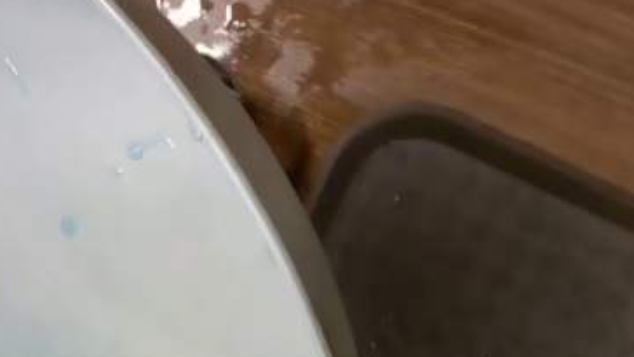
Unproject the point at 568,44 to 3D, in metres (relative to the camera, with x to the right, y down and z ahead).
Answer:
(0.119, -0.063, 0.263)

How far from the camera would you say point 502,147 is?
0.263 metres

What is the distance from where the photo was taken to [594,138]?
258mm

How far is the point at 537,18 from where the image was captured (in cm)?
26.7

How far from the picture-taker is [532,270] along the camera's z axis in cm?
26.0

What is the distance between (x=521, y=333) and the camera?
0.852 feet

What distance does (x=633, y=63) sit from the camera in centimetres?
25.6

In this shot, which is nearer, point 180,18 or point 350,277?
point 350,277

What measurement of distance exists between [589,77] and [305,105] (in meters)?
0.137

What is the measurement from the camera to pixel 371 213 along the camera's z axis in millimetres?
277

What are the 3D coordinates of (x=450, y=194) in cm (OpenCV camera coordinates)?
(6.5, 0.8, 26.9)

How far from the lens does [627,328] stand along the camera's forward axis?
249 mm

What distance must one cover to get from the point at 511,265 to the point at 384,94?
10.3 centimetres

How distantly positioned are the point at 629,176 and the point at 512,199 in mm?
55

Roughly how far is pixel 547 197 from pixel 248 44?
0.546ft

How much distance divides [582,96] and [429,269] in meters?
0.109

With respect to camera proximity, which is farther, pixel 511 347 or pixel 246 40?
pixel 246 40

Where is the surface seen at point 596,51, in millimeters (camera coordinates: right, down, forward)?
(132, -60, 260)

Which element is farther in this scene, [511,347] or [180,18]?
[180,18]

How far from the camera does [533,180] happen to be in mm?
261

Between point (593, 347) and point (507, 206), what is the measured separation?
0.078 meters
